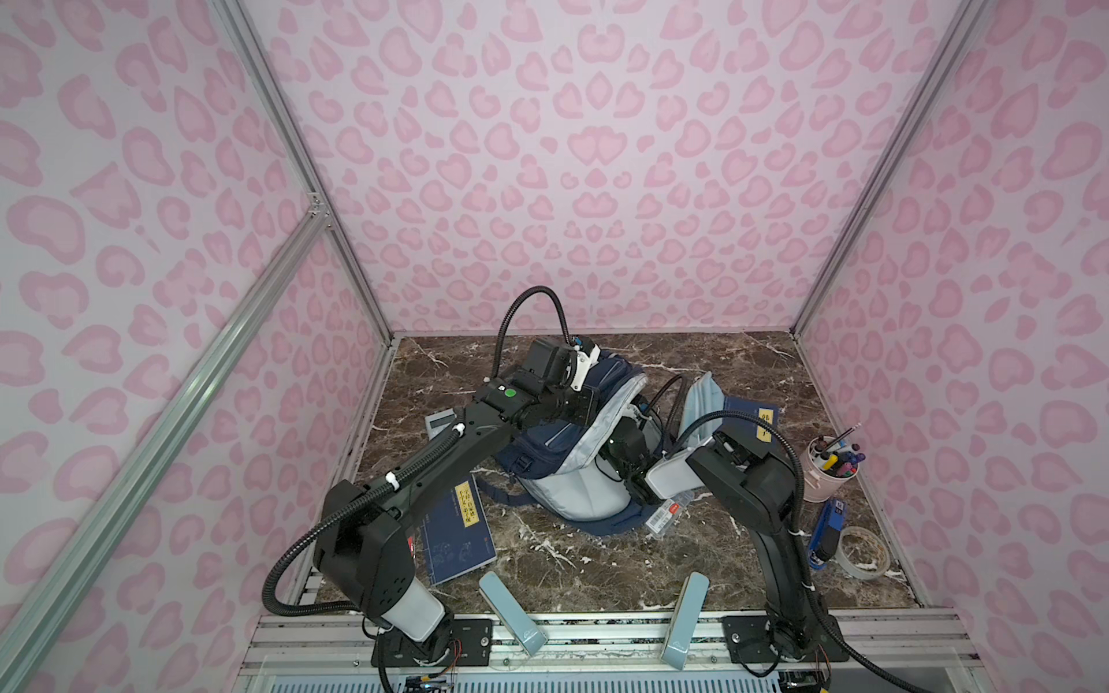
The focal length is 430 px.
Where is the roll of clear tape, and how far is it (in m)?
(863, 553), 0.844 m
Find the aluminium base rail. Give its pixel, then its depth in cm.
(609, 639), 76.5 cm
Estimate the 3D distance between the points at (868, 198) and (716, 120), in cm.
38.5
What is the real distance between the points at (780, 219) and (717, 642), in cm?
89.7
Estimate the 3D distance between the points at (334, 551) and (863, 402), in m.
1.098
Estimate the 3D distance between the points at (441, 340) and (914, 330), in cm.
111.7
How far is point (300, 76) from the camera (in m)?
0.785
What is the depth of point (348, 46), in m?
0.753
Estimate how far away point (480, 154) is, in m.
0.899
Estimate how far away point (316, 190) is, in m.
0.911
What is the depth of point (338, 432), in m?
1.055
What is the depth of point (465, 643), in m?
0.743
